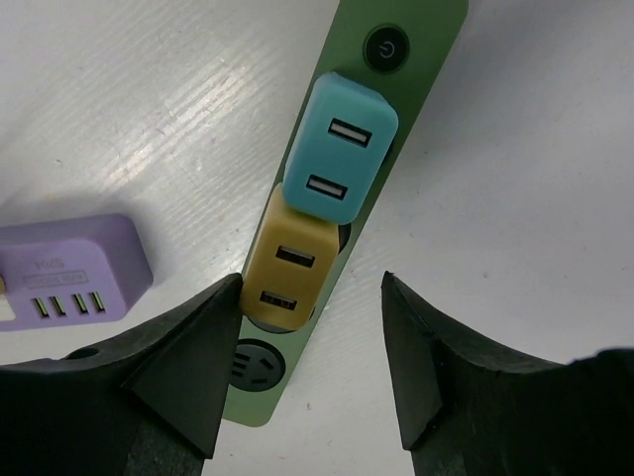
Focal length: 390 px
> Can you confirm the jaws are lined up with the empty socket at (260, 362) to within 4 centimeters?
a. No
b. Yes
a
> Tell me if the tool tip is pointed at the blue plug at (340, 149) with no more than 3 centimeters of miss.
a. Yes
b. No
b
> Within 5 centimeters, is the end effector aimed at the green power strip at (416, 59)?
a. Yes
b. No
b
> Give the straight-line distance between the yellow plug at (290, 259) and the tool tip.
a. 4.0 centimeters
b. 6.6 centimeters
c. 2.4 centimeters
c
